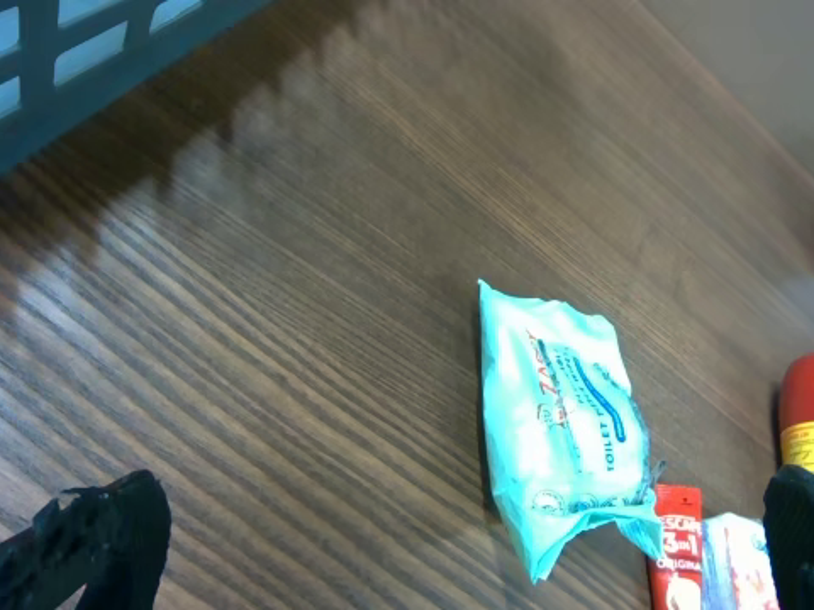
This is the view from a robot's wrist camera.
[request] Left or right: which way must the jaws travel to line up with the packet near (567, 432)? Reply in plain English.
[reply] With the gripper as reference, the packet near (567, 432) sits to the right.
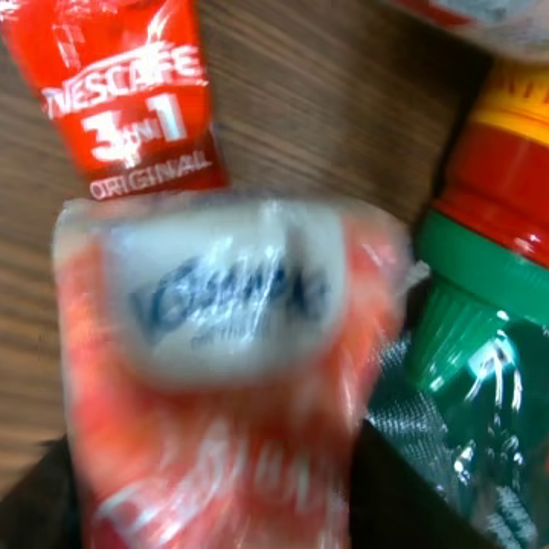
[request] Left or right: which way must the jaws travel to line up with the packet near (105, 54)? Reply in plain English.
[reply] With the gripper as reference, the packet near (105, 54) sits to the left.
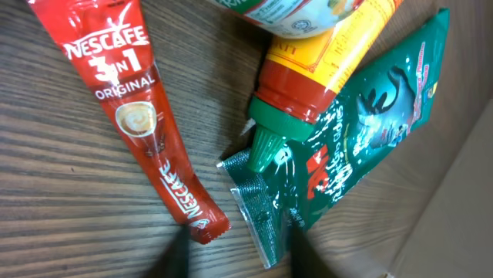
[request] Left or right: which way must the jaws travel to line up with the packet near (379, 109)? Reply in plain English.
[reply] With the gripper as reference, the packet near (379, 109) sits to the right.
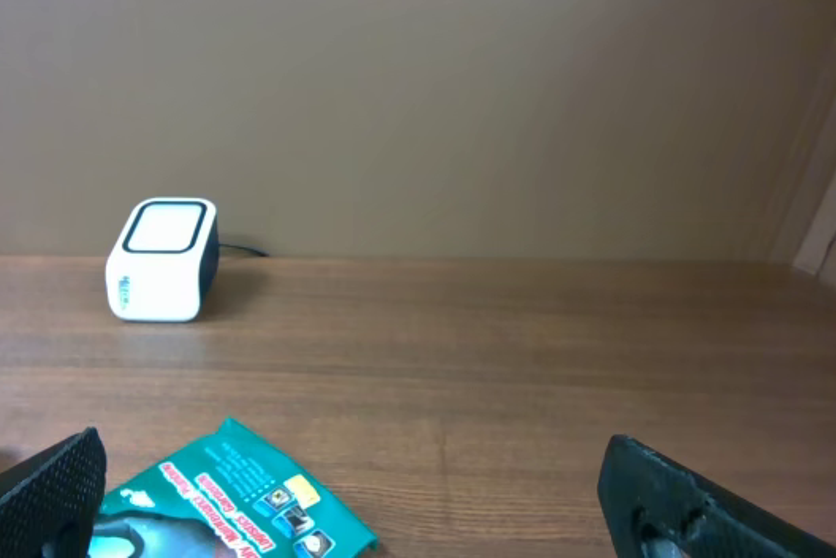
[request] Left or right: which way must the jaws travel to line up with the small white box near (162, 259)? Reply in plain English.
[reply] With the gripper as reference, the small white box near (162, 259) sits to the left.
